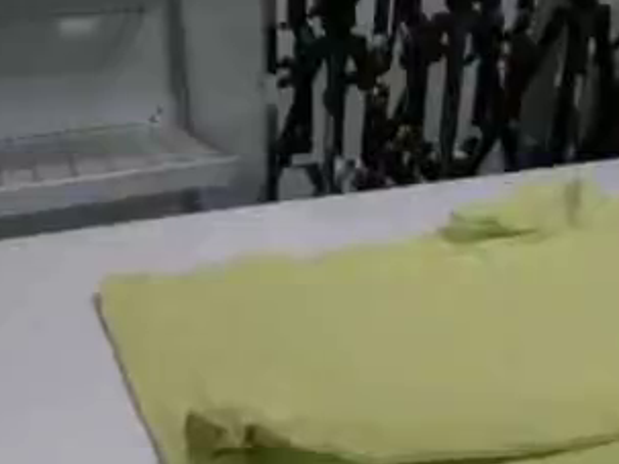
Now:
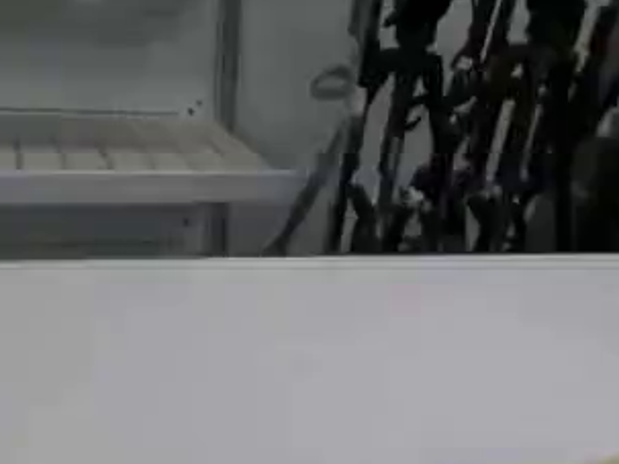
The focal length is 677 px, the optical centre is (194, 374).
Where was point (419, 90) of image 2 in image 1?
[351, 70]
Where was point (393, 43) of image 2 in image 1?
[321, 32]
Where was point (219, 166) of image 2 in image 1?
[171, 162]
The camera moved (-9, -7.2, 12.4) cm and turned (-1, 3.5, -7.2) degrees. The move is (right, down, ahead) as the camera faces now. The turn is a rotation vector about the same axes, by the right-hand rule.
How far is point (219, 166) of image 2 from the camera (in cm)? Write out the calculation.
In image 1: (171, 162)
Lens distortion: small
With the camera's turn undone = (171, 162) rotated by (1, -3.5, 7.2) degrees = (157, 145)
Parallax in x = 157 - 219 = -62 px
Pixels from centre = 157 - 194 = -37 px
Depth = (focal length * move right - pixels from centre * move ahead) / parallax = (677 * (-9) - (-37) * 12.4) / (-62) = (-6093 - (-458.8)) / (-62) = -5634.2 / (-62) = 90.9 cm
